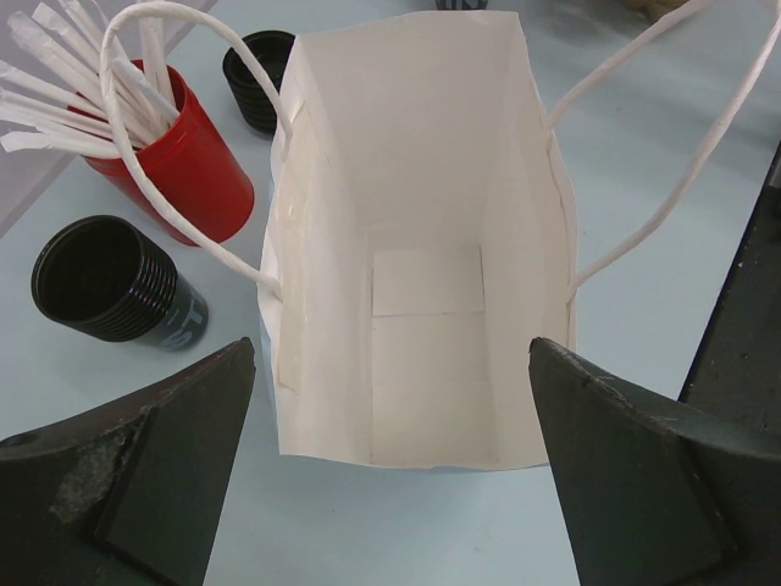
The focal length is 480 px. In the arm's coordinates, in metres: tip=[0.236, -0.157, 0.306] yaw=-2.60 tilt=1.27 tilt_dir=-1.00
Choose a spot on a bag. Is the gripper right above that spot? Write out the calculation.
Bag: pixel (421, 238)
Spot straight below the gripper: (426, 440)
Gap right in the image ≈ 0.003 m
Gap up in the image ≈ 0.193 m
Image right, in the arm's axes = (cos(yaw), sin(yaw)) = (cos(-2.60), sin(-2.60)) = (-0.857, -0.516)
Image up, in the arm's axes = (-sin(yaw), cos(yaw)) = (0.516, -0.857)
Move = gap right · image right + gap up · image up = 0.003 · (-0.857, -0.516) + 0.193 · (0.516, -0.857) = (0.097, -0.167) m
Goal = tip + move = (0.236, -0.157) + (0.097, -0.167) = (0.333, -0.324) m
Length of the move = √(0.097² + (-0.167)²) = 0.193 m
Lined up (within 0.02 m)? 0.193 ≥ 0.02, so no
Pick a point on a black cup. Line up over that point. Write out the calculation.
Black cup: pixel (106, 283)
Spot straight below the gripper: (426, 440)
Gap right in the image ≈ -0.268 m
Gap up in the image ≈ 0.127 m
Image right, in the arm's axes = (cos(yaw), sin(yaw)) = (cos(-2.60), sin(-2.60)) = (-0.857, -0.516)
Image up, in the arm's axes = (-sin(yaw), cos(yaw)) = (0.516, -0.857)
Move = gap right · image right + gap up · image up = -0.268 · (-0.857, -0.516) + 0.127 · (0.516, -0.857) = (0.295, 0.029) m
Goal = tip + move = (0.236, -0.157) + (0.295, 0.029) = (0.531, -0.128) m
Length of the move = √(0.295² + 0.029²) = 0.296 m
Already lined up (within 0.02 m)? 0.296 ≥ 0.02, so no
